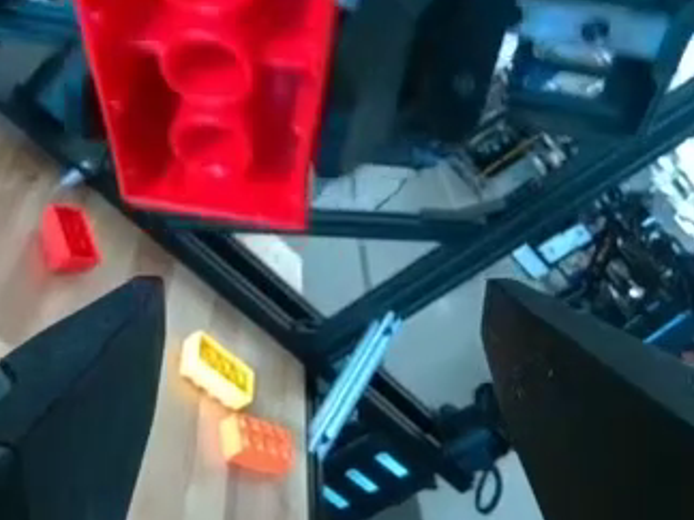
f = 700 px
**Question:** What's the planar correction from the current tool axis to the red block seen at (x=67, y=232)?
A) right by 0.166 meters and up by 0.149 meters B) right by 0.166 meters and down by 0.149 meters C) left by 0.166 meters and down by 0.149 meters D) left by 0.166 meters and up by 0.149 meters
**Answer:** C

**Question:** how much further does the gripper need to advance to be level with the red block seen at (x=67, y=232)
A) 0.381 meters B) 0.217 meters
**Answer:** A

